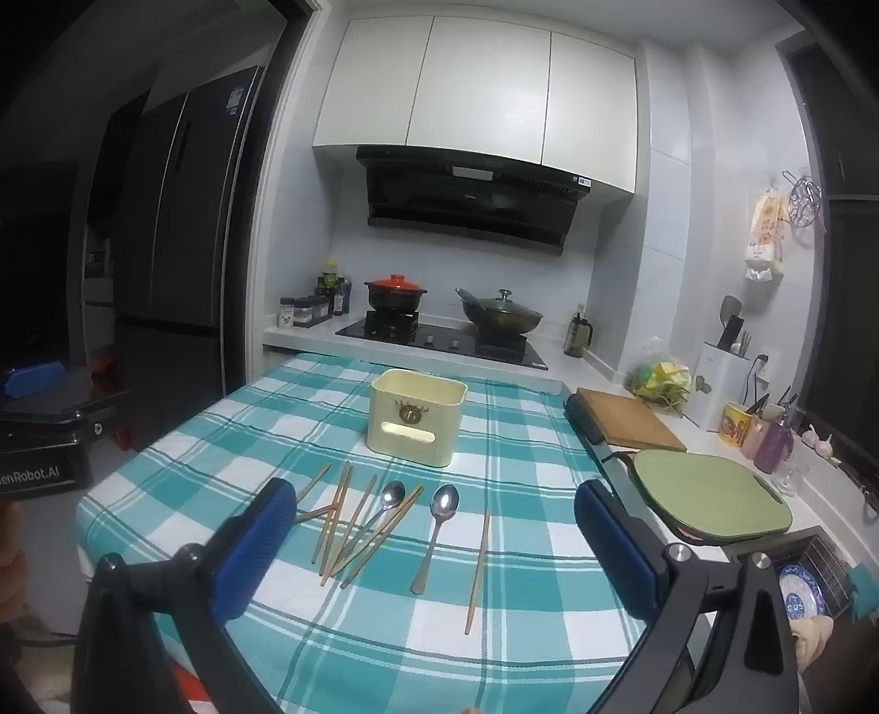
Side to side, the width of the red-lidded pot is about 21 centimeters.
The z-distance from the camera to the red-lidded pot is 123 centimeters.
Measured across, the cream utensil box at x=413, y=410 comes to 16 centimeters.
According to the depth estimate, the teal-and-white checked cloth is 28 centimeters from the camera.
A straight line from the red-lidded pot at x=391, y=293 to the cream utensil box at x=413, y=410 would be 77 centimeters long.
